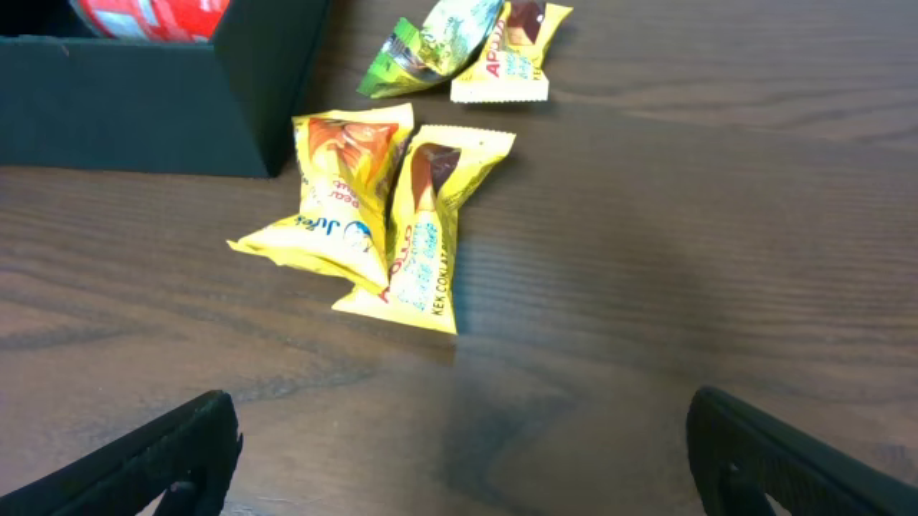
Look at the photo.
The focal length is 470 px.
Question: Suppose the red cylindrical can at 158,20 gets flicked horizontally so it crosses the whole picture before leaving. Does it go right or left?
Answer: right

Question: Which way, right or left, would the green packet at 422,56 travel in the picture if someone kicked it straight away from the red cylindrical can at 158,20?
Answer: right

